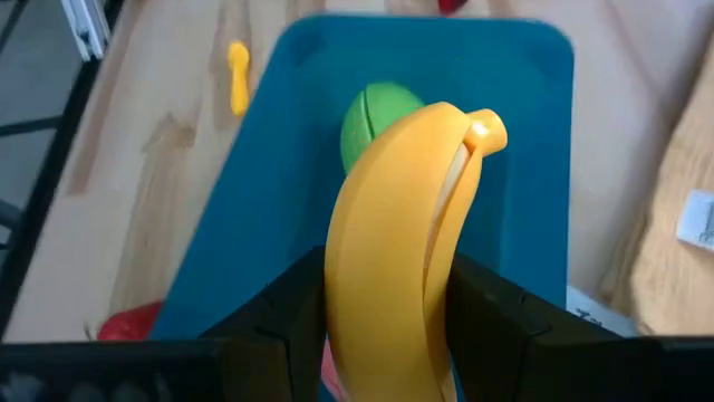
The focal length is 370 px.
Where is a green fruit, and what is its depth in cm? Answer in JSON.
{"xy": [385, 102], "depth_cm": 16.6}
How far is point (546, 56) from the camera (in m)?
0.145
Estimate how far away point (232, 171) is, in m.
0.145
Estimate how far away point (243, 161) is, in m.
0.151
